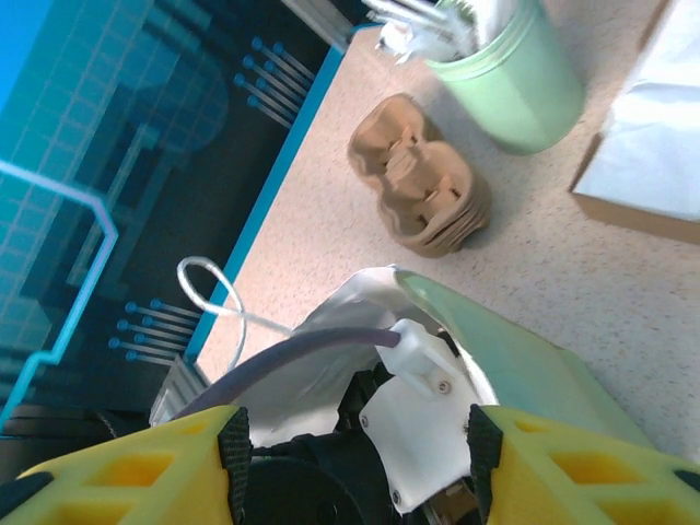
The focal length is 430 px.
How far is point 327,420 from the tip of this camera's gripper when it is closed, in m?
0.19

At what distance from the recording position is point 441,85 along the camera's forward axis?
0.60 meters

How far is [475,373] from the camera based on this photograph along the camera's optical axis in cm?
16.8

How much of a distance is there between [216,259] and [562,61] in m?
0.68

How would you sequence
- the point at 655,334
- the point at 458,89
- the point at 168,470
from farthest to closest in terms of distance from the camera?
the point at 458,89 > the point at 655,334 > the point at 168,470

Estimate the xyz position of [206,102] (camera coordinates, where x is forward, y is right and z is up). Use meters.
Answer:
(0.759, -0.259, 0.294)

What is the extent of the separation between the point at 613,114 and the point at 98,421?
43.5 centimetres

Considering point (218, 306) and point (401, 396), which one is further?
point (218, 306)

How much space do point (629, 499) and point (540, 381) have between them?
15.8 centimetres

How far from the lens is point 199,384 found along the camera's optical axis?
0.78 metres

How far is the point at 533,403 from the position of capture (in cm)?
18.0

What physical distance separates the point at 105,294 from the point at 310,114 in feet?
1.65

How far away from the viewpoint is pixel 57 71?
0.62 m

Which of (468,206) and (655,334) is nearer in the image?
(655,334)

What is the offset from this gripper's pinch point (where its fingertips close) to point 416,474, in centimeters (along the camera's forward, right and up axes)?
(9.5, 2.7, -5.7)

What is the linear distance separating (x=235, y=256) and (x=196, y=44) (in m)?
0.38

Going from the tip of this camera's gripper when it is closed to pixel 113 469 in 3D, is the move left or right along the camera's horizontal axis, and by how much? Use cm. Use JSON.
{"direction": "left", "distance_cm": 4.0}

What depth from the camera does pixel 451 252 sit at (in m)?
0.46

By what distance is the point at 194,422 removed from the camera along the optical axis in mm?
81

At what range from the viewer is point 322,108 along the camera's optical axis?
801mm

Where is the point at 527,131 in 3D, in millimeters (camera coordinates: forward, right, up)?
(435, 180, 138)

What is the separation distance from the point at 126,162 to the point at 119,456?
0.76m

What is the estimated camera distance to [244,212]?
2.843 feet

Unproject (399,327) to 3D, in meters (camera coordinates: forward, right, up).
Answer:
(0.182, 0.020, -0.026)

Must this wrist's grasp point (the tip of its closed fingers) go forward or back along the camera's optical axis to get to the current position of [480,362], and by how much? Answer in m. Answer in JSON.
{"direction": "forward", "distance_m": 0.076}

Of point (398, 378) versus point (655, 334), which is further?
point (655, 334)

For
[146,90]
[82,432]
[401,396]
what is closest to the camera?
[82,432]
